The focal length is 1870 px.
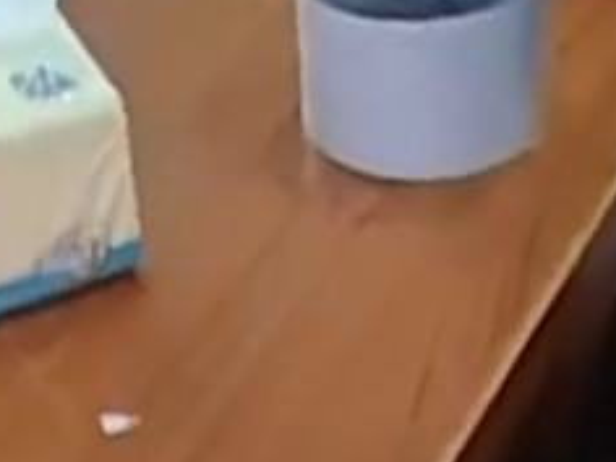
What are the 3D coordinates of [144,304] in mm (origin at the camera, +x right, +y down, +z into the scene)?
(-51, 23, 584)

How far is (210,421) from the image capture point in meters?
0.550

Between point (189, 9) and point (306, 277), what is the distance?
0.190 meters

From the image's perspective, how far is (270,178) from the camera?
24.63 inches

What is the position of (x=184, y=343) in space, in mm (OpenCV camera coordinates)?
(-38, 35, 574)

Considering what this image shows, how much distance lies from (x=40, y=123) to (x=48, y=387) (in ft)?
0.257

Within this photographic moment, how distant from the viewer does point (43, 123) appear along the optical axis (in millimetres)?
542

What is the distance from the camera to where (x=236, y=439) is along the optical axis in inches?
21.60

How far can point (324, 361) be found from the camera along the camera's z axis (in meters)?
0.573

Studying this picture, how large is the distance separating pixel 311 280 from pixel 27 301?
90 mm

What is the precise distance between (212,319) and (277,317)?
0.81 inches

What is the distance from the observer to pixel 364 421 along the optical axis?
0.553 metres

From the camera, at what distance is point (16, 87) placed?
0.551 m

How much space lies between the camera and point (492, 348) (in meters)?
0.557

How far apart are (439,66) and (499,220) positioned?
0.058 m

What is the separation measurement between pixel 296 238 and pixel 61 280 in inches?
3.14

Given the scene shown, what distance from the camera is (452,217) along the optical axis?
0.602 m

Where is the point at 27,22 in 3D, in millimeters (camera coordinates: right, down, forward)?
(-85, -63, 564)
